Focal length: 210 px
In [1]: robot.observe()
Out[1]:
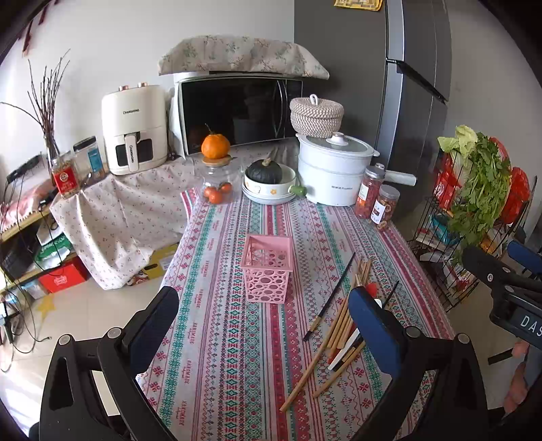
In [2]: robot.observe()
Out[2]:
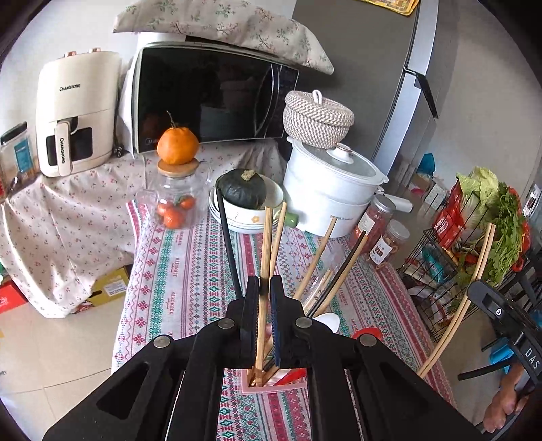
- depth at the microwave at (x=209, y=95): 41 centimeters
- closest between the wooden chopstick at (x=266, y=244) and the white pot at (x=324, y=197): the wooden chopstick
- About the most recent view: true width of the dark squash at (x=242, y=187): 11 centimeters
